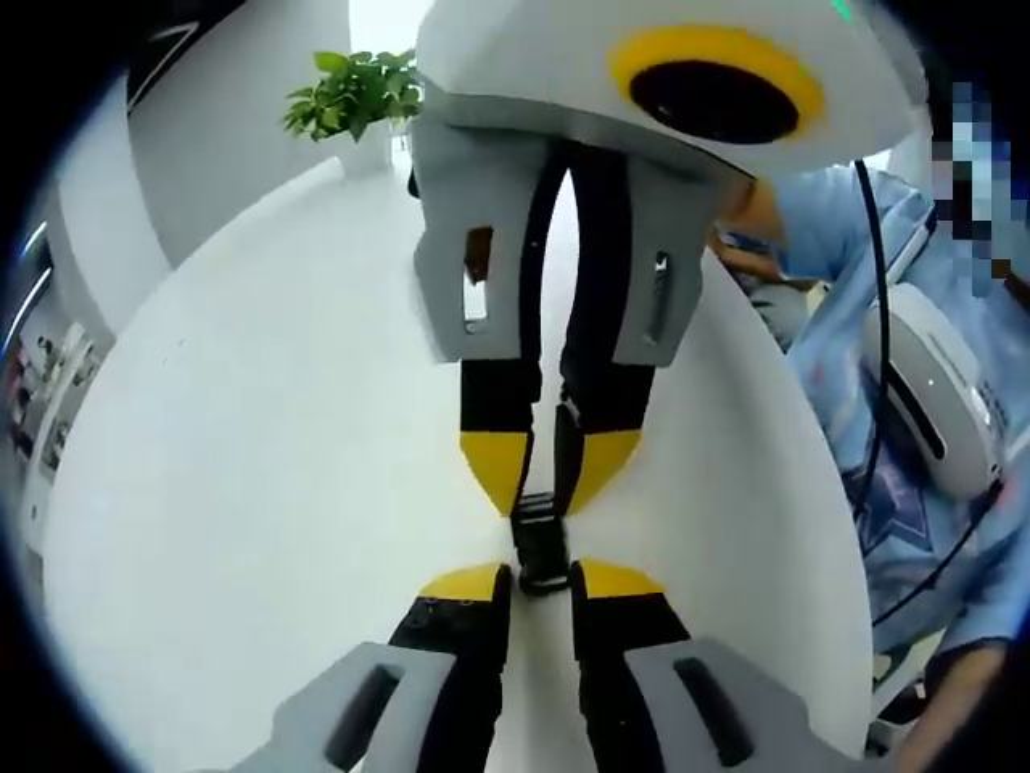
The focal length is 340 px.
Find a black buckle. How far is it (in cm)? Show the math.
Pixel: (538, 530)
Edges: (515, 547), (565, 541)
Size in pixels = √((565 − 515)² + (547 − 541)²) = 50 px
Physical size ≈ 1.9 cm
Depth = focal length × physical size / size in pixels = 340 × 1.9 / 50 = 12.9 cm
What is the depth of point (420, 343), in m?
0.20
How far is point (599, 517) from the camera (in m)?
0.14
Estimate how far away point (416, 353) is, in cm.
19.8
